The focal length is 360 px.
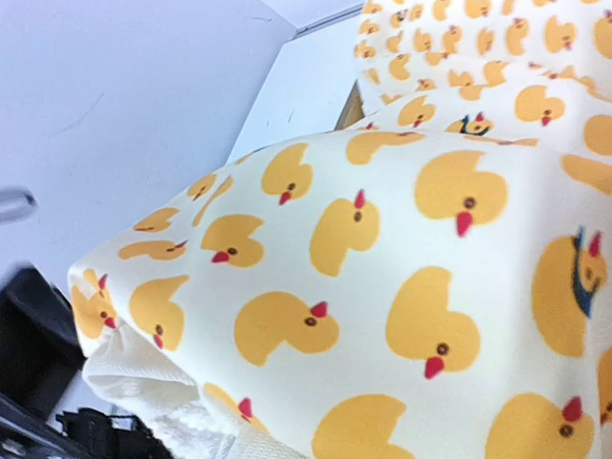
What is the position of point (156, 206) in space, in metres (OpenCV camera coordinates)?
(-0.258, -0.040, 0.592)

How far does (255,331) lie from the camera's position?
75 mm

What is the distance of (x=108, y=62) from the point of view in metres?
0.49

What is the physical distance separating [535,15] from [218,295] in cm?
15.2

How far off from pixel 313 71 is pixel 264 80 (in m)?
0.18

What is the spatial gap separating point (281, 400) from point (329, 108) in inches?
17.27

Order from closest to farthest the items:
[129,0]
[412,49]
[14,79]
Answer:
[412,49] < [14,79] < [129,0]

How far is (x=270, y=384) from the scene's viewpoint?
0.07 metres

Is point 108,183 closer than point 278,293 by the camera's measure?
No

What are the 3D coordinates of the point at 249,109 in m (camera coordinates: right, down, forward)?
(-0.109, -0.233, 0.672)

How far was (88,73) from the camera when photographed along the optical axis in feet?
1.57

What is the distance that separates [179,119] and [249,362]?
0.60 metres

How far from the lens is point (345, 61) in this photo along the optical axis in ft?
1.54

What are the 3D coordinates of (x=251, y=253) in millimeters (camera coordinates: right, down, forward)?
(-14, 6, 91)

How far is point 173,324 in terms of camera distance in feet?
0.25

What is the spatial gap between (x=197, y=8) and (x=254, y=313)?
672 millimetres

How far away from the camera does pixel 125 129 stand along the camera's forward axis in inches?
21.12

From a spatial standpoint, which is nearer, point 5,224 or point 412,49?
point 412,49

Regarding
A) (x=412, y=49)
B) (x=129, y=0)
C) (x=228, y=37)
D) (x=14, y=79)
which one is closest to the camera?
(x=412, y=49)

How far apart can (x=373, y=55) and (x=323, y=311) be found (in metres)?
0.18

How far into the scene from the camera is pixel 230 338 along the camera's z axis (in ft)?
0.24

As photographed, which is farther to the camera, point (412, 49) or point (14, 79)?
point (14, 79)

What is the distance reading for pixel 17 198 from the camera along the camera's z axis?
0.45m
